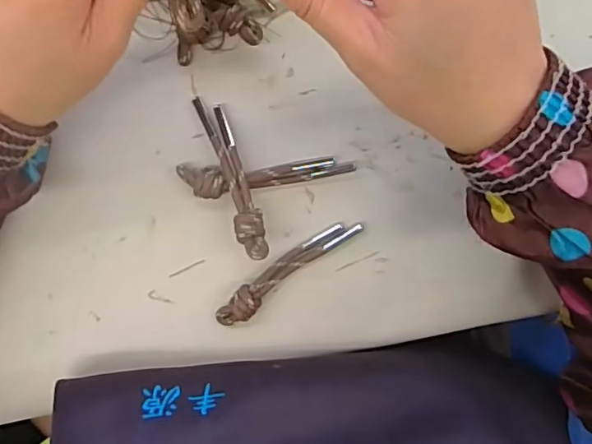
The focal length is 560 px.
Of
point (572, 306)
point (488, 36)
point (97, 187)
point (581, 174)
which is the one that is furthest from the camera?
point (97, 187)

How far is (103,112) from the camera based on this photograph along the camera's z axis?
292mm

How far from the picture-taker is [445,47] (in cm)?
18.4

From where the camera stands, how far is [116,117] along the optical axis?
0.293m

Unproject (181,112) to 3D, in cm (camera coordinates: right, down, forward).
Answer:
(-6.1, -5.9, 29.7)

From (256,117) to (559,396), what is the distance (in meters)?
0.230

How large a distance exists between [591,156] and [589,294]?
9.2 centimetres

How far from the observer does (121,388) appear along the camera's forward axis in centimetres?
27.1

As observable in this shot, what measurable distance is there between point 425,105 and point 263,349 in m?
0.163

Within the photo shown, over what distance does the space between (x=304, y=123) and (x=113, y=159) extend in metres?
0.105

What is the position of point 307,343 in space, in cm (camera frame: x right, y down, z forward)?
(0.6, 6.7, 30.5)

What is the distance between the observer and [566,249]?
0.712 feet

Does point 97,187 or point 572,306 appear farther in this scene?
point 97,187

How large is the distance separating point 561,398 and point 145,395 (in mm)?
226

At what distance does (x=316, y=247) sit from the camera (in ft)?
1.002

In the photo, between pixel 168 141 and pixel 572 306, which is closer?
pixel 572 306

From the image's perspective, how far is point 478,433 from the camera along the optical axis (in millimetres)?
267

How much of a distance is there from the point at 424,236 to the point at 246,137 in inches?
4.45

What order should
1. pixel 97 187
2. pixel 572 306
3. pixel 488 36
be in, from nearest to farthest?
pixel 488 36 → pixel 572 306 → pixel 97 187

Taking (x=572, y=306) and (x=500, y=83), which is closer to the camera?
(x=500, y=83)

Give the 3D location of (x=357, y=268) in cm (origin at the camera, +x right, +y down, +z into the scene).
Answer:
(3.4, 2.6, 30.9)

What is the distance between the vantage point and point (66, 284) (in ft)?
0.991

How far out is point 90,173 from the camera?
0.974 feet
